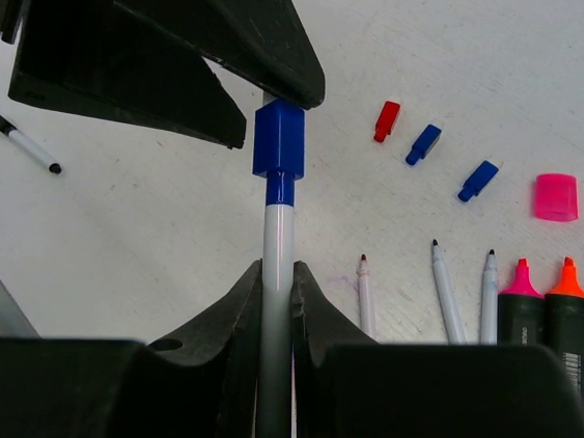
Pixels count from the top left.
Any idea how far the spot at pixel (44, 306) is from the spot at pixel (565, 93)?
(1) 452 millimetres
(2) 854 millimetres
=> (1)
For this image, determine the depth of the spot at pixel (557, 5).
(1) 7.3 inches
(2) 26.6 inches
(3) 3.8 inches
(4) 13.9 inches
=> (4)
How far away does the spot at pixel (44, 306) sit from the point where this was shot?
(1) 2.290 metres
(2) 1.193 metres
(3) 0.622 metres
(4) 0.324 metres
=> (4)
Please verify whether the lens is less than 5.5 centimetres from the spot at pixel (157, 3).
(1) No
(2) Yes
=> (1)
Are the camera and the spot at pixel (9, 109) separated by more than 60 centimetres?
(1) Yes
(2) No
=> (2)
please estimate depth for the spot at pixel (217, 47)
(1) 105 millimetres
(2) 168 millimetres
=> (1)
